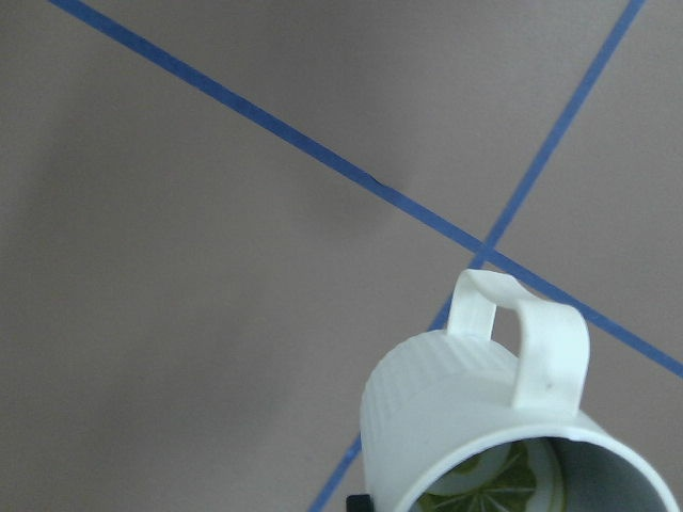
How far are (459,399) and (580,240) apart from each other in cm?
27.2

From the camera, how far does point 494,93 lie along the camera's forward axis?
0.345 metres

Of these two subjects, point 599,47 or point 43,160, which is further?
point 599,47

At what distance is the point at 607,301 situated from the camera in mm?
384

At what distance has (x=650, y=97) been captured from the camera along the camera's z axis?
359 millimetres

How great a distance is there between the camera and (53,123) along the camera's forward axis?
1.034 feet

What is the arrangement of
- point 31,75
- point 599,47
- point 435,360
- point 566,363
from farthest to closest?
1. point 599,47
2. point 31,75
3. point 435,360
4. point 566,363

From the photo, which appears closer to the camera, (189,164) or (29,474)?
(189,164)

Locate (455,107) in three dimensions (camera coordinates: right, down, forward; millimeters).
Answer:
(78, -105, 344)

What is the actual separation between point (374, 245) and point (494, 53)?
0.510 ft

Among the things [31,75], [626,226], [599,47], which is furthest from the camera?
[626,226]

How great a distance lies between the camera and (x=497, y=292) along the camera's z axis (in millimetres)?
172

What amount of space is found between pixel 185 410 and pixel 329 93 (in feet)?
0.806

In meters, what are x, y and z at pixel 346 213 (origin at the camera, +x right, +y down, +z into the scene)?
(0.003, -0.032, 0.348)

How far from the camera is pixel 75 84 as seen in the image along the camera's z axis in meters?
0.313

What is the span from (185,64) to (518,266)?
27.1 cm

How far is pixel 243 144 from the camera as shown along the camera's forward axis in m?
0.331

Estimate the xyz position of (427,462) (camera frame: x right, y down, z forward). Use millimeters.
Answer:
(22, 52, 128)

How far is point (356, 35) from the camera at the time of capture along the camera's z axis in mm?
327

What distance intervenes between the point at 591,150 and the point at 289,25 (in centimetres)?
23.1

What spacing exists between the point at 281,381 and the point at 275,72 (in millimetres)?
216

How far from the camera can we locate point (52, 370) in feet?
1.125

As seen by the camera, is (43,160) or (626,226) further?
(626,226)
